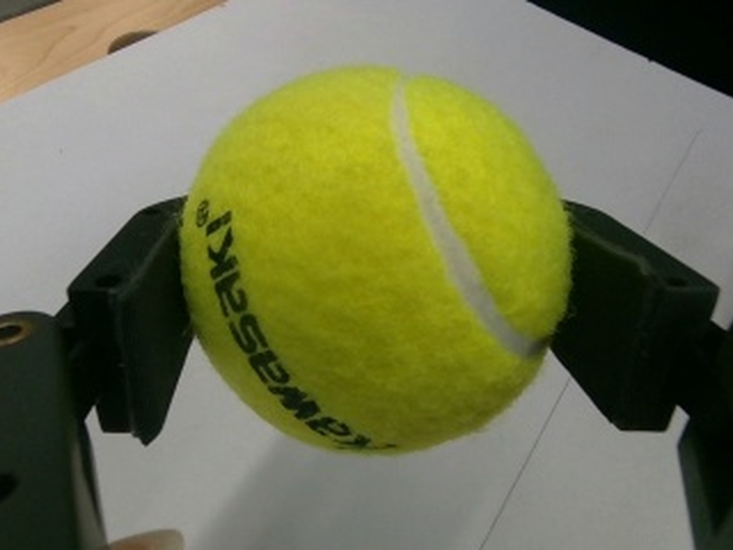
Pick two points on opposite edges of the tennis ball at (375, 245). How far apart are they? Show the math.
Real size ≈ 5.3 cm
Endpoints: (375, 67), (375, 452)
Size in the image = 452 - 67 = 385 px
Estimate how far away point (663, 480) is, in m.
0.191
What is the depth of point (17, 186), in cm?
23.0
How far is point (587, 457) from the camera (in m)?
0.191
